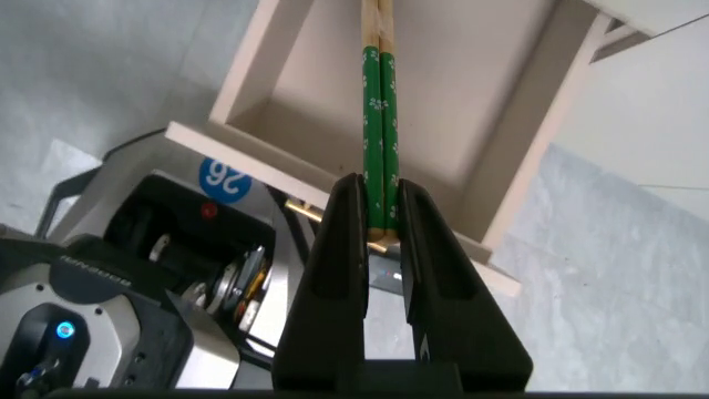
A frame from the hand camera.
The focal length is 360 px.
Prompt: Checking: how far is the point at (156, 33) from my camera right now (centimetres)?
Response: The camera is 85.7 cm from the point at (156, 33).

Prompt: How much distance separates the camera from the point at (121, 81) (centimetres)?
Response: Maybe 87.4 cm.

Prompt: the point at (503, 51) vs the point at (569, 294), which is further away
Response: the point at (569, 294)

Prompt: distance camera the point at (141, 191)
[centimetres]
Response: 71.3 cm from the camera.

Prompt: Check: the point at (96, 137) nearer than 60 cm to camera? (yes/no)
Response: No

